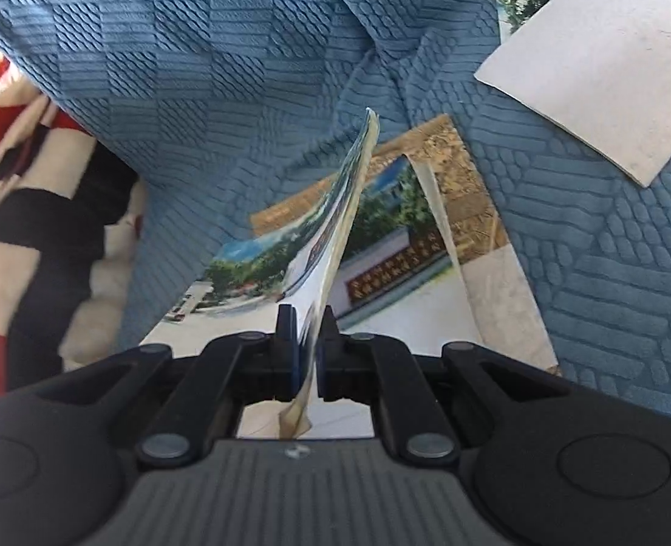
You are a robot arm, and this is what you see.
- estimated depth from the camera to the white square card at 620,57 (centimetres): 25.8
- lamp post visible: No
